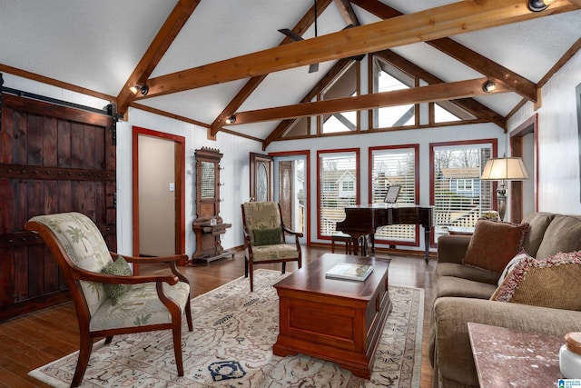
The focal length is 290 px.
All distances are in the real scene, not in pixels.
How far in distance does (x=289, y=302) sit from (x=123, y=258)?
4.62 feet

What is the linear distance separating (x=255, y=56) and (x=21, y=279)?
3.44m

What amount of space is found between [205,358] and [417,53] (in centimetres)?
516

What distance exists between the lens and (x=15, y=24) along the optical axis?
9.05ft

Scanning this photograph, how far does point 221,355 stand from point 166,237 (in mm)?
3766

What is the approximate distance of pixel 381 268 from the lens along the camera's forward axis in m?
2.73

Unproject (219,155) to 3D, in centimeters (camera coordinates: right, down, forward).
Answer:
(-140, -75, 573)

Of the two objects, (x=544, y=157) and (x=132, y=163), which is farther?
(x=132, y=163)

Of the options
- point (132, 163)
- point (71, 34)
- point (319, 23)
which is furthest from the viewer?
point (319, 23)

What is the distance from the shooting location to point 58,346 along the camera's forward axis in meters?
2.37

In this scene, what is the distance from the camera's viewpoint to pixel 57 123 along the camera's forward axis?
3354 millimetres

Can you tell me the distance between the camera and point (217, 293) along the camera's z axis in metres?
3.50

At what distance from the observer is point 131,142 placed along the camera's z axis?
4246 millimetres

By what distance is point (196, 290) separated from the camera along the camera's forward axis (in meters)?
3.66

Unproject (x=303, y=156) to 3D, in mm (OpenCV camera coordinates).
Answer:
(311, -880, 6922)

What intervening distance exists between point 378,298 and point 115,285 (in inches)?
79.1

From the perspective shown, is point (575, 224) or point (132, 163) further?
point (132, 163)

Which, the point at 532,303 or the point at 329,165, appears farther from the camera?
the point at 329,165

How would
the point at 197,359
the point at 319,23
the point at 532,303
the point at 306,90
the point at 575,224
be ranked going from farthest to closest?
the point at 306,90 → the point at 319,23 → the point at 197,359 → the point at 575,224 → the point at 532,303

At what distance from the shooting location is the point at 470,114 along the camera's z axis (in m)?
5.32

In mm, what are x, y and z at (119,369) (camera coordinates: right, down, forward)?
(-1185, 1213, 2027)

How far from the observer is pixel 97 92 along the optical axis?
3805 millimetres

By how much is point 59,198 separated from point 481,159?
647cm
